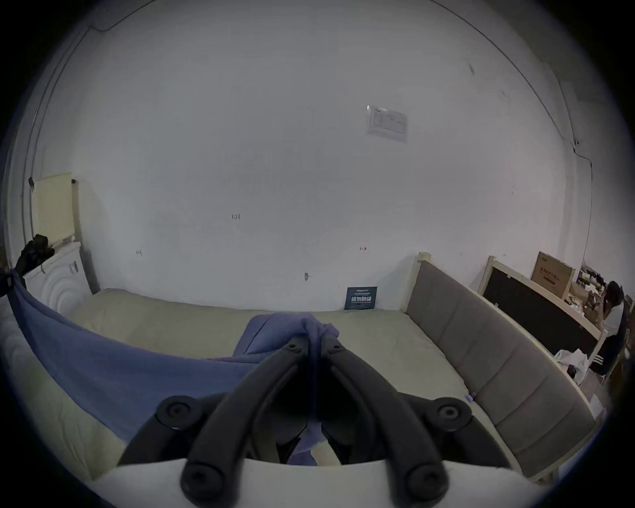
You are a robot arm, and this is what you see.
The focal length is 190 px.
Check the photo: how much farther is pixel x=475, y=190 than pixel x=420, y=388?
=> ~42.0 centimetres
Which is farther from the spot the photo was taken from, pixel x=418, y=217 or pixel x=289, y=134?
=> pixel x=418, y=217
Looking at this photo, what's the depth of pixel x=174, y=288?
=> ~83.8 centimetres
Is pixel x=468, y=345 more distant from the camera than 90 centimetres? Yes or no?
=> no
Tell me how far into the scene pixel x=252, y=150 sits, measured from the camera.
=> ~70.4 centimetres
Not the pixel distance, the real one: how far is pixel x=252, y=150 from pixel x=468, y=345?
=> ~116.8 centimetres
